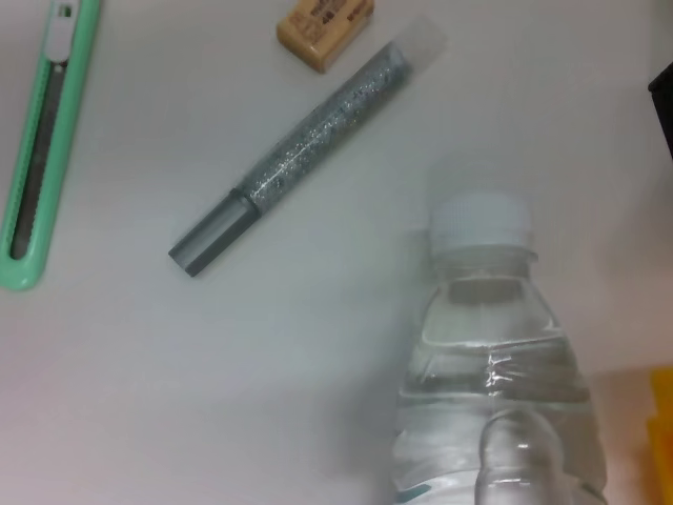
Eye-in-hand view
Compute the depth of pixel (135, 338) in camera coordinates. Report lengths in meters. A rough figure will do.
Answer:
0.22 meters.
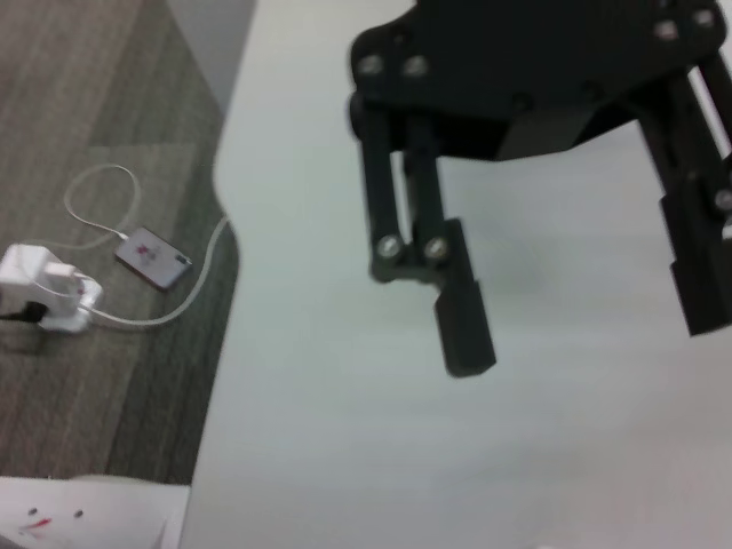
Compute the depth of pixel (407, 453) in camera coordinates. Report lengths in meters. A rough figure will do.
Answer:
0.25 meters.
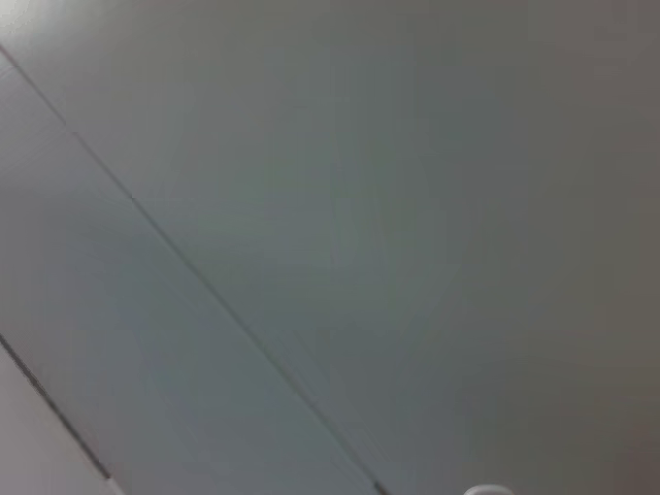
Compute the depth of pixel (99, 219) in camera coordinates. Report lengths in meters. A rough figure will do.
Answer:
0.63 meters.
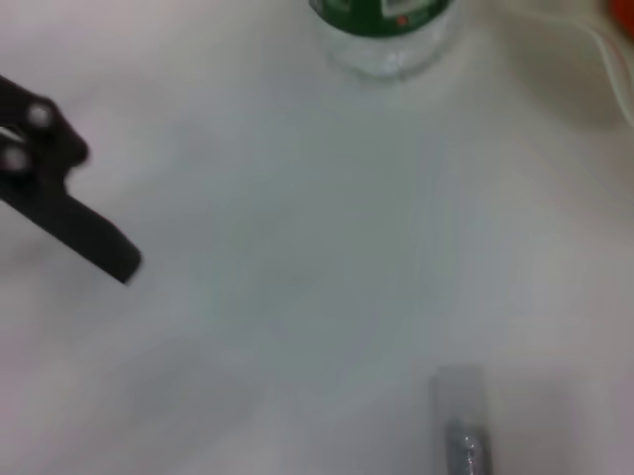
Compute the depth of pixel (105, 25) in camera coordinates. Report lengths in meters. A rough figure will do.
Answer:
0.28 meters.
